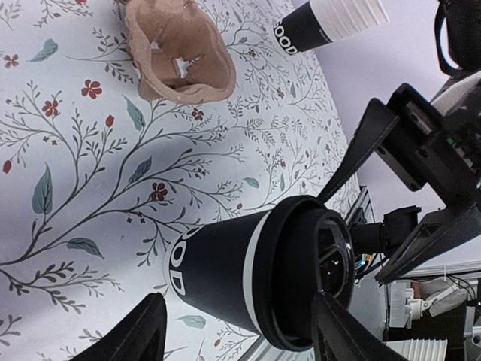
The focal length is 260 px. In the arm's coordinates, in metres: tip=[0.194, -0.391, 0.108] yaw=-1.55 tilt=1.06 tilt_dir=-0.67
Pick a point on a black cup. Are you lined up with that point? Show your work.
Black cup: pixel (252, 270)
Spot straight below the gripper: (129, 279)
Gap right in the image ≈ 0.011 m
Gap up in the image ≈ 0.015 m
Image right, in the arm's axes = (cos(yaw), sin(yaw)) = (cos(-1.55), sin(-1.55)) = (0.021, -1.000)
Image up, in the arm's axes = (-sin(yaw), cos(yaw)) = (1.000, 0.021)
Move = gap right × image right + gap up × image up = 0.011 × (0.021, -1.000) + 0.015 × (1.000, 0.021) = (0.015, -0.011) m
Goal = tip + move = (0.194, -0.391) + (0.015, -0.011) = (0.209, -0.402) m
Distance to move = √(0.015² + (-0.011)²) = 0.019 m
Lined up (within 0.02 m)? 0.019 < 0.02, so yes
